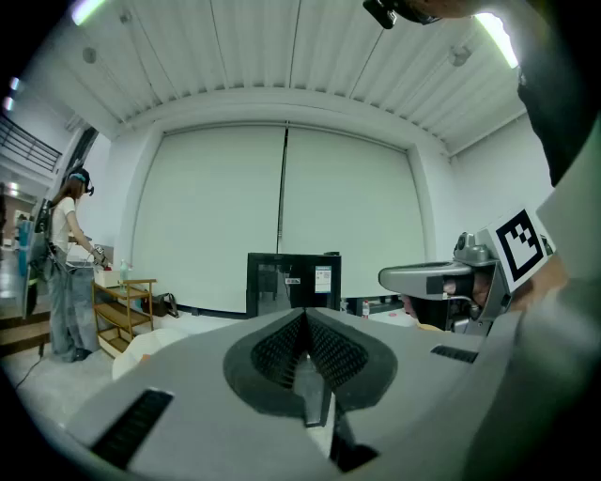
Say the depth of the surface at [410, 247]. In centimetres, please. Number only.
146.2
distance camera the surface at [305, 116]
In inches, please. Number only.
53.5
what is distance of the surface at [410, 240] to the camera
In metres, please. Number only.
1.475
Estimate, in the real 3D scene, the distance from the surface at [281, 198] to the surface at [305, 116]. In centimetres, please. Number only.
107.5
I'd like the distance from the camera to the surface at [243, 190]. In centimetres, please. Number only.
127.7
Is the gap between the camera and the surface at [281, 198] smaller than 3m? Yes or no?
Yes
